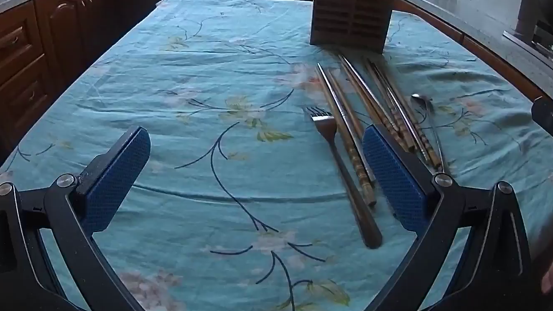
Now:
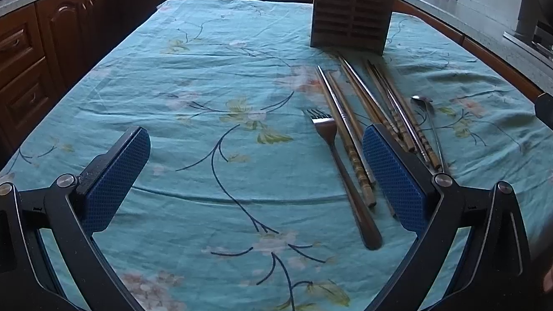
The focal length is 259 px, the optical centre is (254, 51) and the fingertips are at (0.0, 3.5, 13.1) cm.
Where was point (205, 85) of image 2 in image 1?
[205, 82]
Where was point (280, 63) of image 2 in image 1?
[280, 60]
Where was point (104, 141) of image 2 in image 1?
[103, 139]
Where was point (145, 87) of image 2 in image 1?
[144, 84]
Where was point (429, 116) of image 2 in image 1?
[428, 115]
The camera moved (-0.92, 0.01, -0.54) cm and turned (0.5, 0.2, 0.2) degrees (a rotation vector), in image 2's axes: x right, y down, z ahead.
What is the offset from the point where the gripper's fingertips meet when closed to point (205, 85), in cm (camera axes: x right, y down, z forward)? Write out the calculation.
Match in image 1: (205, 82)
Lens distortion: small
Without the rotation = (205, 82) rotated by (-0.5, -0.2, -0.2) degrees = (204, 84)
Disparity in x = 204 - 205 = -1 px, too small to triangulate
Depth ≈ 32.3 cm
Right of the camera = (x - centre x) · depth / focal length = (205 - 254) · 32.3 / 259 = -6.1 cm
Down from the camera = (y - centre y) · depth / focal length = (85 - 51) · 32.3 / 259 = 4.2 cm
Offset = (right, down, depth) - fingertips = (-6.1, 4.2, 32.3) - (0.0, 3.5, 13.1) = (-6.1, 0.7, 19.2) cm
Between the fingers? no
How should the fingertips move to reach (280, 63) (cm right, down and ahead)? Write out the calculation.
Match in image 1: (280, 60)
Lens distortion: small
Without the rotation = (280, 60) rotated by (-0.5, -0.2, -0.2) degrees = (279, 62)
Disparity in x = 279 - 280 = -1 px, too small to triangulate
Depth ≈ 39.2 cm
Right of the camera = (x - centre x) · depth / focal length = (280 - 254) · 39.2 / 259 = 3.9 cm
Down from the camera = (y - centre y) · depth / focal length = (63 - 51) · 39.2 / 259 = 1.8 cm
Offset = (right, down, depth) - fingertips = (3.9, 1.8, 39.2) - (0.0, 3.5, 13.1) = (3.9, -1.7, 26.1) cm
Between the fingers? no
